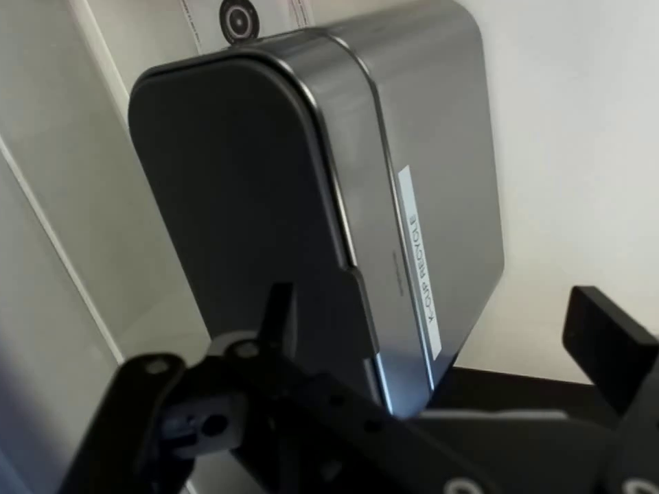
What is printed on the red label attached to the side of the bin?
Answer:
The label is white rather than red, and it reads "K-CUP RECYCLE".
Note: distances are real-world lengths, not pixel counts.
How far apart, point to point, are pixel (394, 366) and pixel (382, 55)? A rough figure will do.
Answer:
Roughly 0.15 m.
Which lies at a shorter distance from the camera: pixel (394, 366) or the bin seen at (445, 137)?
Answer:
Pixel (394, 366).
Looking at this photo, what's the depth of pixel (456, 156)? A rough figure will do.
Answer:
Roughly 0.32 m.
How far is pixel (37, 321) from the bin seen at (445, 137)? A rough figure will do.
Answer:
Roughly 0.32 m.
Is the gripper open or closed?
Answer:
The gripper is open.
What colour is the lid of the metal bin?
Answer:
The lid of the metal bin is black.
